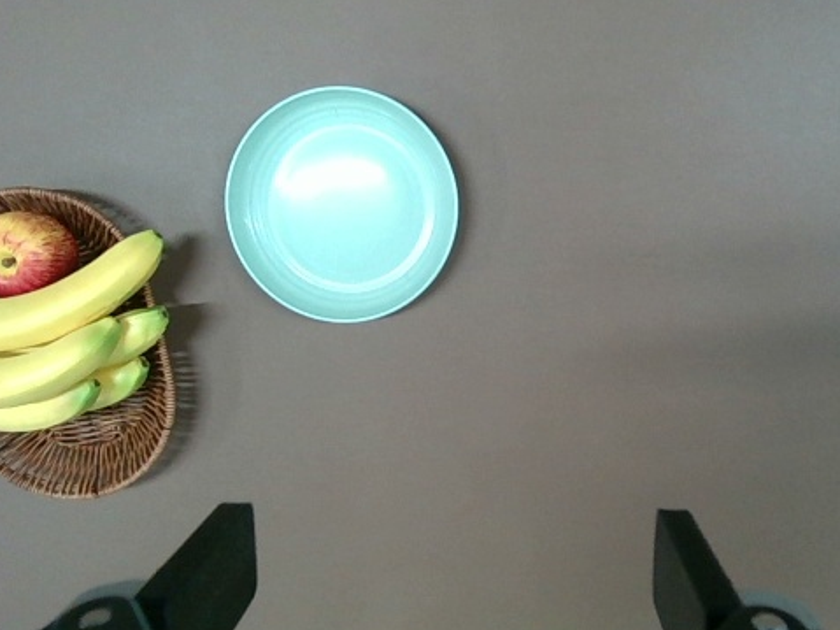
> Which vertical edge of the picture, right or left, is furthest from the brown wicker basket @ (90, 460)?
right
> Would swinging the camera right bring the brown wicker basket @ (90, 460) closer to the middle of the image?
no
